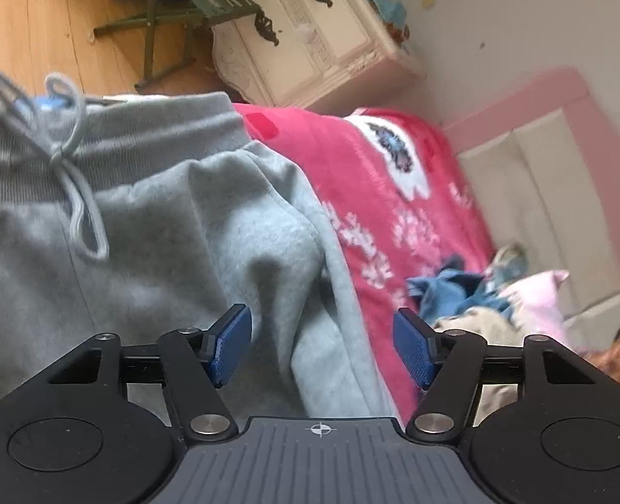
Query: Depth-wise, the red floral bed cover at <387, 196> or the cream nightstand at <316, 24>: which comes first?
Result: red floral bed cover
Query: Tell me the distance from the viewpoint to the pink headboard at <574, 156>. In inches, please.
Result: 35.3
Query: Point <245, 222> farther than point <114, 183> by (inches)?
Result: 2.1
